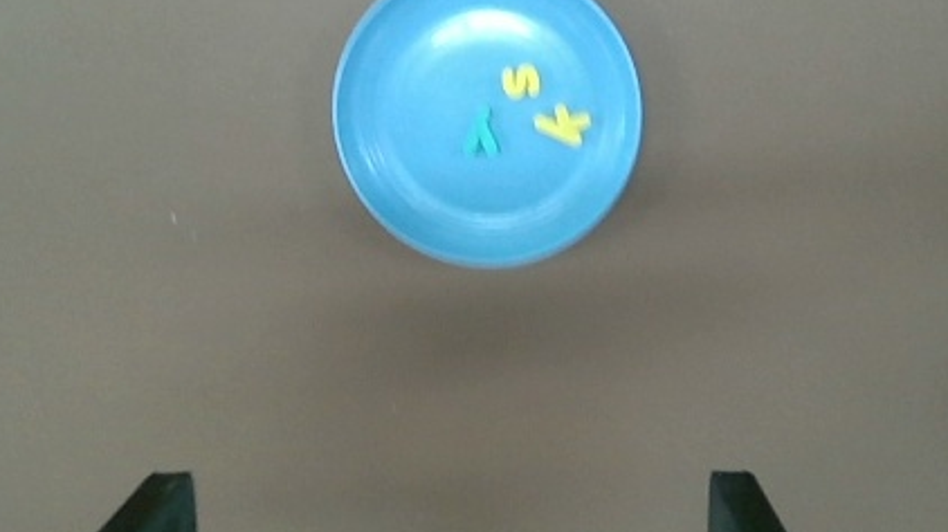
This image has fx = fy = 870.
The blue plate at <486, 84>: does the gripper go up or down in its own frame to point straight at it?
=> up
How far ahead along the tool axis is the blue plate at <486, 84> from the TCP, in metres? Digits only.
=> 0.414
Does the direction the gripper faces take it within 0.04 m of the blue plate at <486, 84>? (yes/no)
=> No.
